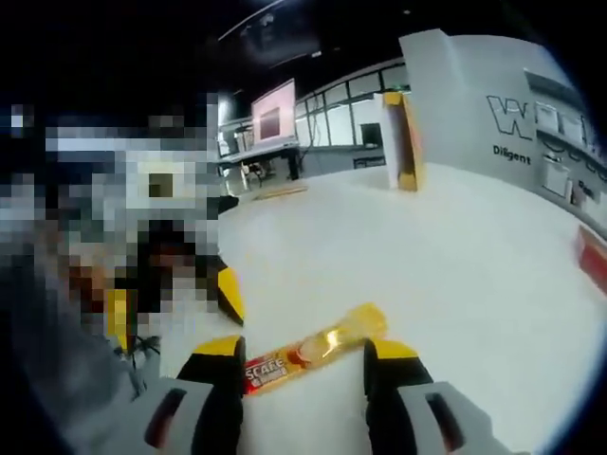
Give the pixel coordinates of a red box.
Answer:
(592, 256)

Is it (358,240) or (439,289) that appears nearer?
(439,289)

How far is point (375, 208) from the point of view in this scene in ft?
1.121

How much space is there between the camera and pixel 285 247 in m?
0.258

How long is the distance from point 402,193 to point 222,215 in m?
0.415

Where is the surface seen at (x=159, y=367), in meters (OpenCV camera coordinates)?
(-0.120, 0.101, 0.106)

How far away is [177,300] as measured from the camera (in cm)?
18.3

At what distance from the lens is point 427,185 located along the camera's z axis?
0.457 meters

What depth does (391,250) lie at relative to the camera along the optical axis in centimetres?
21.5

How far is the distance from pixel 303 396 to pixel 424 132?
2.996 metres

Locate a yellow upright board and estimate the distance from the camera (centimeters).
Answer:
[407,141], 38.4 centimeters

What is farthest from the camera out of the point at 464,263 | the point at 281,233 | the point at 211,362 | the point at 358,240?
the point at 281,233

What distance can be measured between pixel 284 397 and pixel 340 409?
3.4 cm

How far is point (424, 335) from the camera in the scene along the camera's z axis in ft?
0.372

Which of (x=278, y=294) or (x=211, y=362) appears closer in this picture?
(x=211, y=362)

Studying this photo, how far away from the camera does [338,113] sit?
3.756m

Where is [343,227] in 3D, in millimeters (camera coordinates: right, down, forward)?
(54, -23, 284)

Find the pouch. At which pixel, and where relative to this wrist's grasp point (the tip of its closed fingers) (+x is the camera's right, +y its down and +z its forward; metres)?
[313,353], offset (-0.007, 0.015, -0.013)

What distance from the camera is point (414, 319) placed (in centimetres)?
12.7
